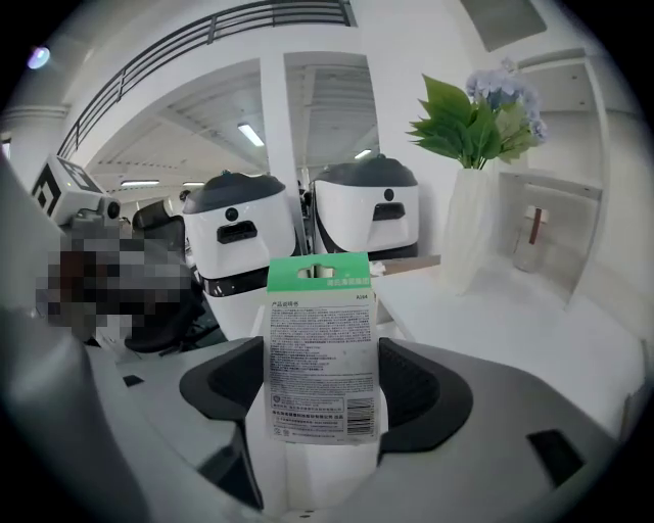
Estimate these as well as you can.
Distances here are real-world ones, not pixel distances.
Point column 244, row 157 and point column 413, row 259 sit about 172 inches from each other.
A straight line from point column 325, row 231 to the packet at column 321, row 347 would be 28 inches long.
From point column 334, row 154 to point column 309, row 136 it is 62 inches.
